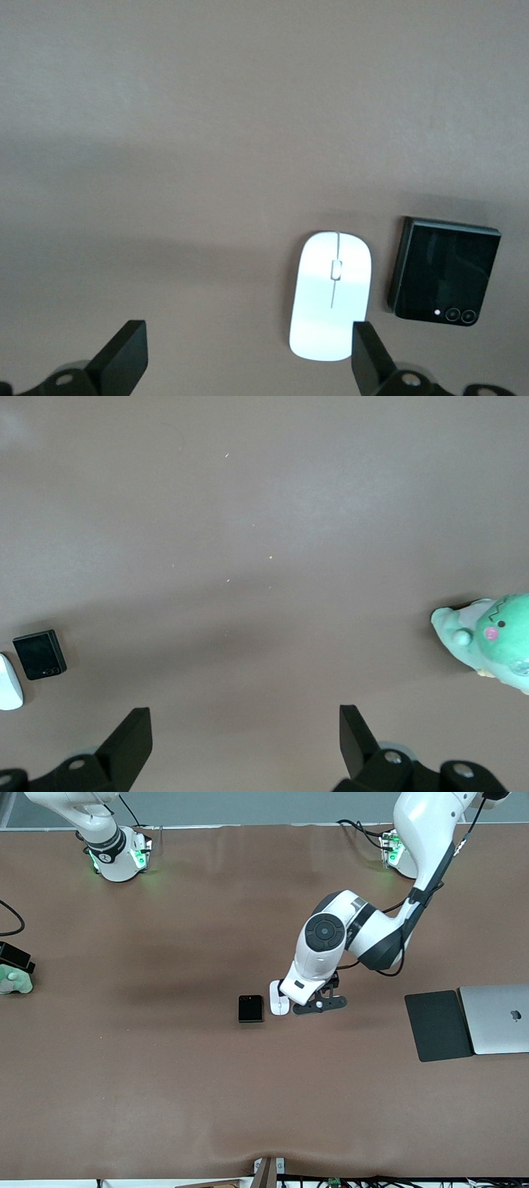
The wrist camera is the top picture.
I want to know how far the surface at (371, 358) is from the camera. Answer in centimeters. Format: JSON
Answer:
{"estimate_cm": 12}
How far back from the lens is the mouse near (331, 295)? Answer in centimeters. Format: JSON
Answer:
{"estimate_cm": 27}
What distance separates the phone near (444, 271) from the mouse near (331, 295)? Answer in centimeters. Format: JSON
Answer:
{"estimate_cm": 9}
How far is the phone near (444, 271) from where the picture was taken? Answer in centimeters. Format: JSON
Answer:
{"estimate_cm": 27}
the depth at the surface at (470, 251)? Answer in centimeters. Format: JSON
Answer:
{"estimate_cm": 27}
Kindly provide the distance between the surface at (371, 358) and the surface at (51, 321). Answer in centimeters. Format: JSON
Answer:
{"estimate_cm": 29}
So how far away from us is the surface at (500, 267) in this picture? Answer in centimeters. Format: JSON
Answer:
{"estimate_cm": 28}
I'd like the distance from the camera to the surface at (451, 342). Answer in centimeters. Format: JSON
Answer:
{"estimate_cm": 30}
